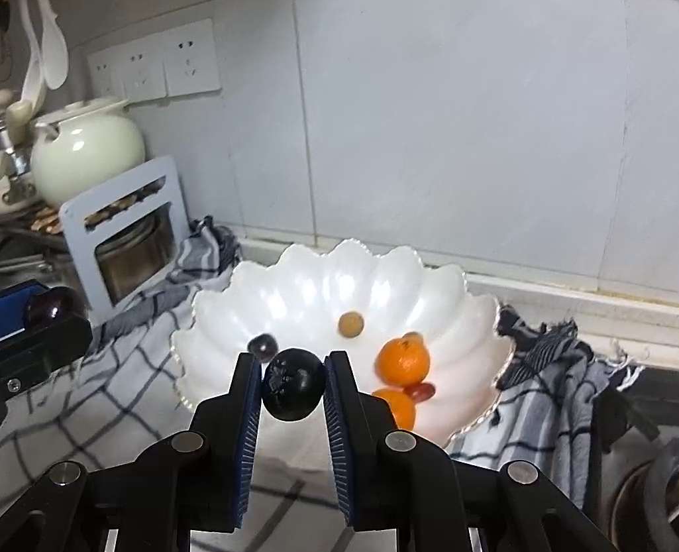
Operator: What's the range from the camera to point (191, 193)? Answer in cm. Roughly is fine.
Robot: 54
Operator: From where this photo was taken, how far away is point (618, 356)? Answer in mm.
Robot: 360
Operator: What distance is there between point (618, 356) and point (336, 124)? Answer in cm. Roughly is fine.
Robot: 40
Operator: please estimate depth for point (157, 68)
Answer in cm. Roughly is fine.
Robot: 44
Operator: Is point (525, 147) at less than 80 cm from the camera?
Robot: Yep.
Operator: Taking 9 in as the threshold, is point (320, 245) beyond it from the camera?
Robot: Yep.
